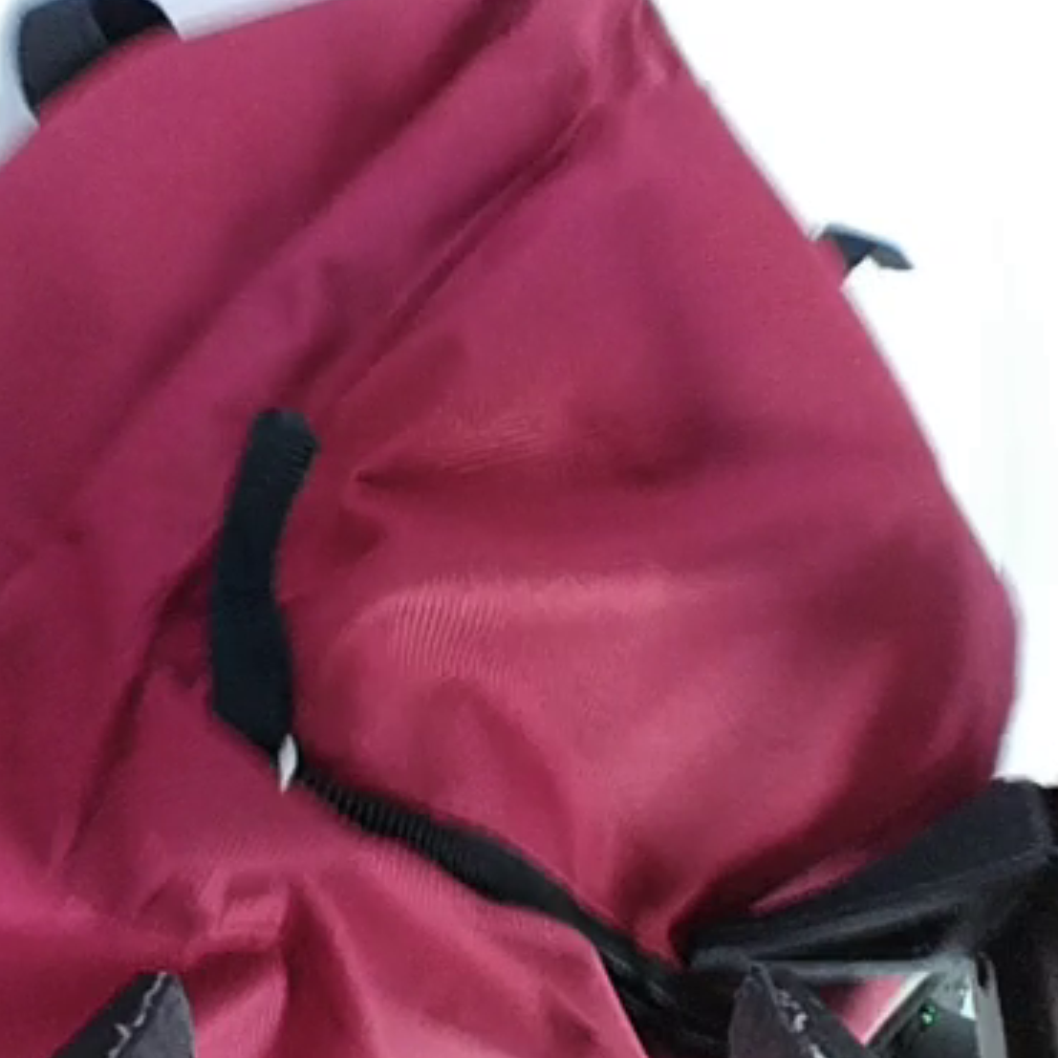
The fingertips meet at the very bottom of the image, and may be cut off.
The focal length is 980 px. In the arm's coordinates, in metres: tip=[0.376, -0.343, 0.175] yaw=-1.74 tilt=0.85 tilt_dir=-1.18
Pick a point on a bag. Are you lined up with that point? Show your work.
Bag: at (144, 666)
Where the gripper would land if lowered straight down: (161, 831)
Error right in the image ≈ 0.009 m
Error up in the image ≈ 0.023 m
Image right, in the arm's axes = (cos(yaw), sin(yaw)) = (cos(-1.74), sin(-1.74)) = (-0.168, -0.986)
Image up, in the arm's axes = (-sin(yaw), cos(yaw)) = (0.986, -0.168)
Move = error right · image right + error up · image up = 0.009 · (-0.168, -0.986) + 0.023 · (0.986, -0.168) = (0.021, -0.013) m
Goal = tip + move = (0.376, -0.343) + (0.021, -0.013) = (0.397, -0.356) m
Distance to move = √(0.021² + (-0.013)²) = 0.025 m
Lined up (within 0.02 m)? 0.025 ≥ 0.02, so no
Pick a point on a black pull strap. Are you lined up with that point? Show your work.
Black pull strap: at (75, 30)
Where the gripper would land if lowered straight down: (161, 831)
Error right in the image ≈ 0.012 m (as if seen from straight overhead; perspective puts the point's pixel left of the landing spot)
Error up in the image ≈ 0.172 m
Image right, in the arm's axes = (cos(yaw), sin(yaw)) = (cos(-1.74), sin(-1.74)) = (-0.168, -0.986)
Image up, in the arm's axes = (-sin(yaw), cos(yaw)) = (0.986, -0.168)
Move = error right · image right + error up · image up = 0.012 · (-0.168, -0.986) + 0.172 · (0.986, -0.168) = (0.168, -0.041) m
Goal = tip + move = (0.376, -0.343) + (0.168, -0.041) = (0.544, -0.384) m
Distance to move = √(0.168² + (-0.041)²) = 0.173 m
Lined up (within 0.02 m)? 0.173 ≥ 0.02, so no
